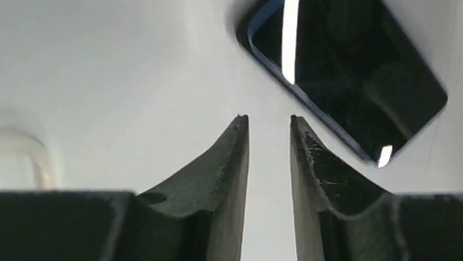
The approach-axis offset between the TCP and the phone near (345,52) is 3.0 in.
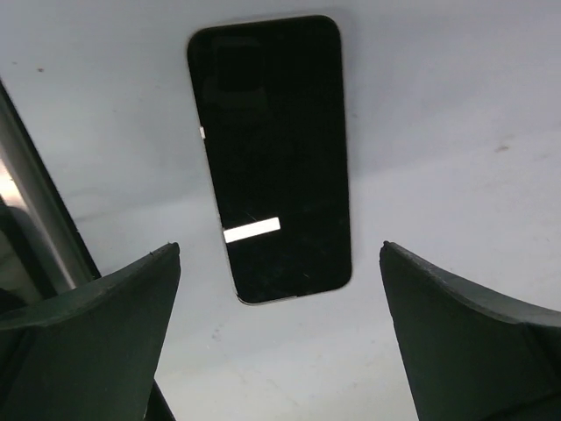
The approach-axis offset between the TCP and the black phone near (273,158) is 1.9 in.
